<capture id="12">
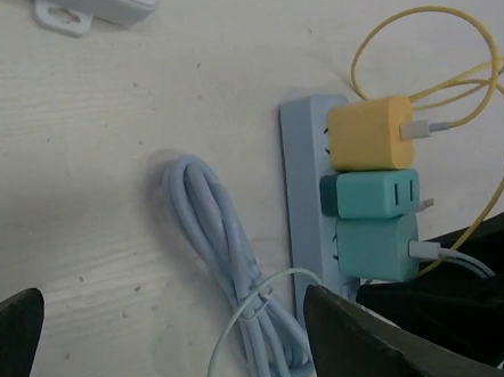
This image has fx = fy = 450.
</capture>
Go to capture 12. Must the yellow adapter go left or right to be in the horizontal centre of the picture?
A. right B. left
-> B. left
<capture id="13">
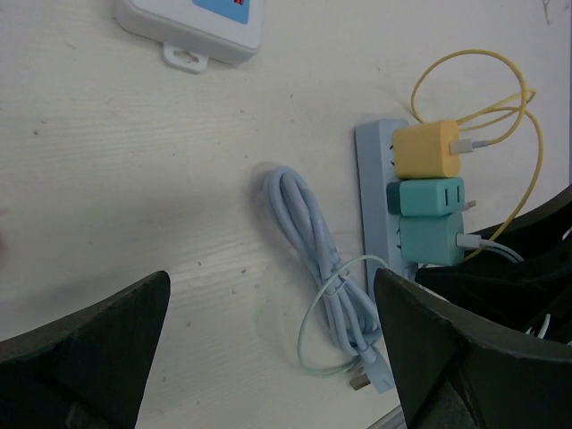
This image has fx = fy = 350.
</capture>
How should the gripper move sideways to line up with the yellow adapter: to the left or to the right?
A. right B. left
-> A. right
